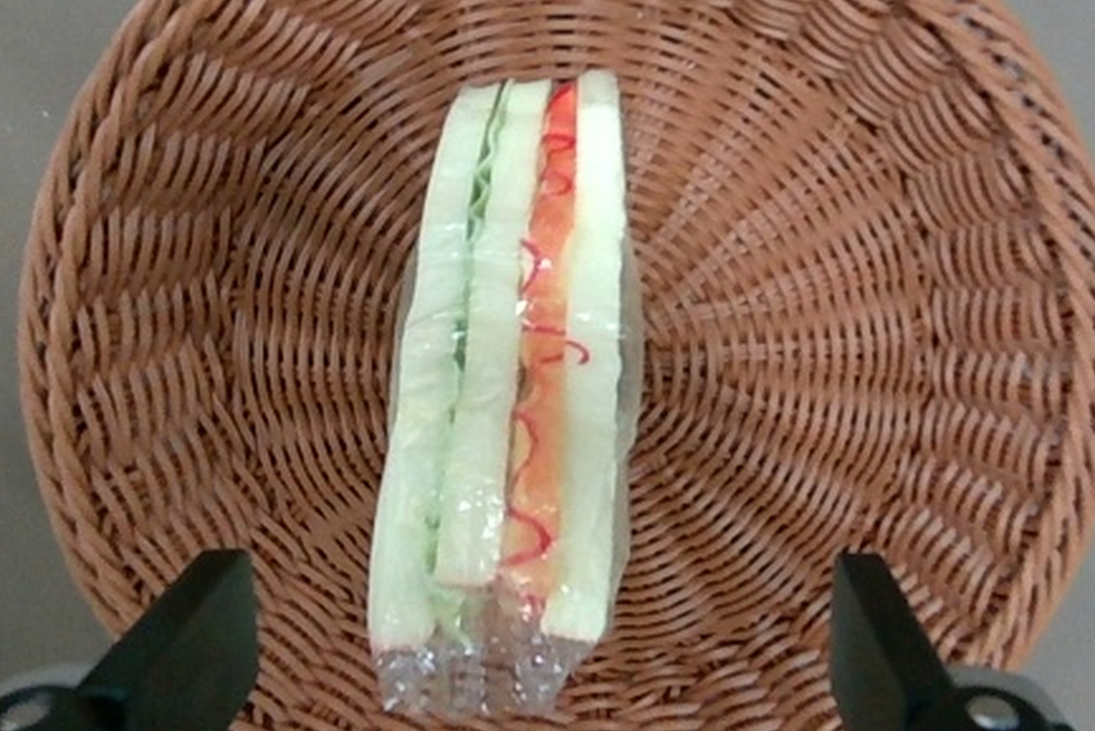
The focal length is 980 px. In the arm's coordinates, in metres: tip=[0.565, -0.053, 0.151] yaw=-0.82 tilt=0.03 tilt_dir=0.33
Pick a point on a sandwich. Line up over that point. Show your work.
Sandwich: at (517, 393)
Going straight down, the gripper lands at: (561, 481)
Offset right in the picture: about -0.010 m
Offset up in the picture: about 0.015 m
Picture right, in the arm's axes = (cos(yaw), sin(yaw)) = (cos(-0.82), sin(-0.82)) = (0.682, -0.731)
Picture up, in the arm's axes = (-sin(yaw), cos(yaw)) = (0.731, 0.682)
Move = offset right * picture right + offset up * picture up = -0.010 * (0.682, -0.731) + 0.015 * (0.731, 0.682) = (0.004, 0.018) m
Goal = tip + move = (0.565, -0.053) + (0.004, 0.018) = (0.569, -0.035) m
Length of the move = sqrt(0.004^2 + 0.018^2) = 0.018 m
Lined up to begin with (within 0.02 m)? 0.018 < 0.02, so yes
